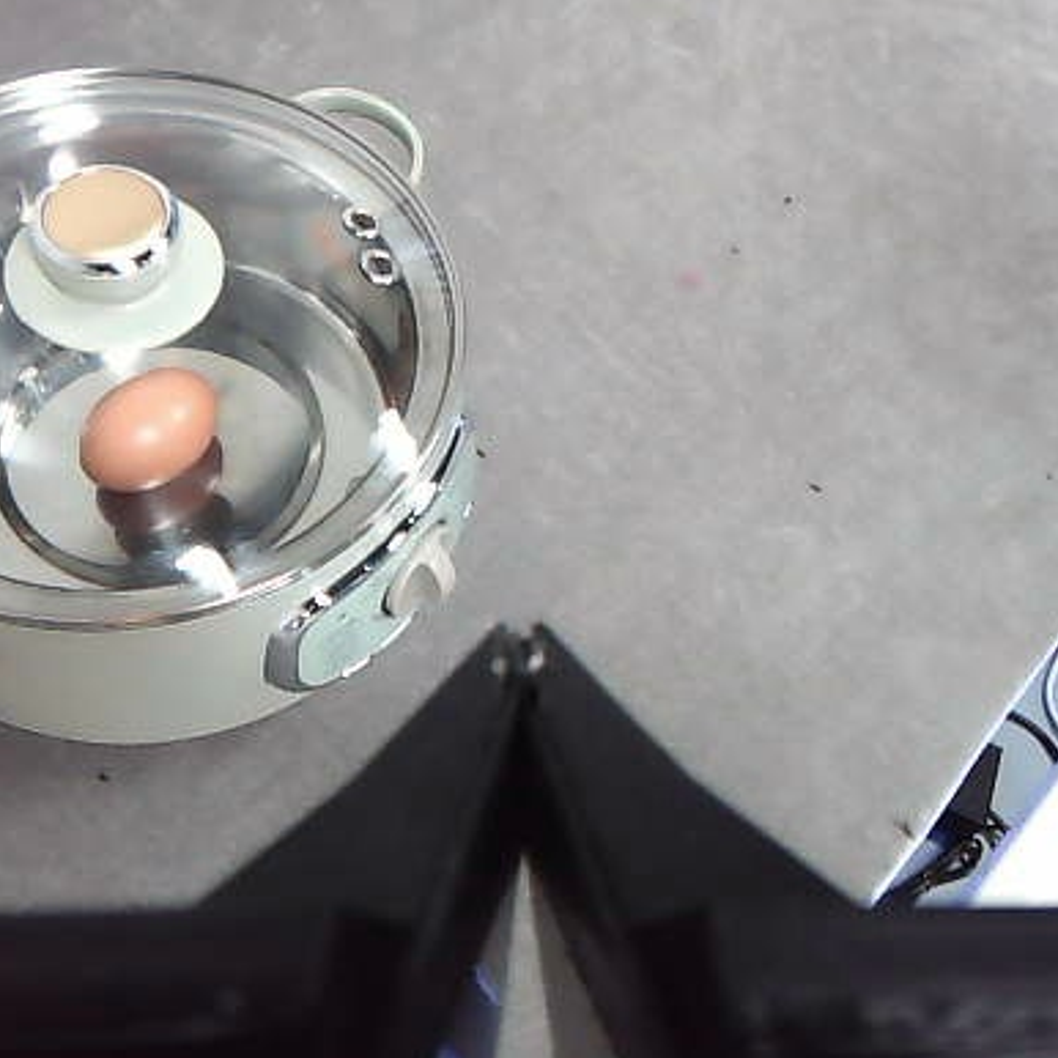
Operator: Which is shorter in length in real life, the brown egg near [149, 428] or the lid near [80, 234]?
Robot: The brown egg
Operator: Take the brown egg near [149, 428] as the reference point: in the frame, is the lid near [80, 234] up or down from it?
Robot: Up
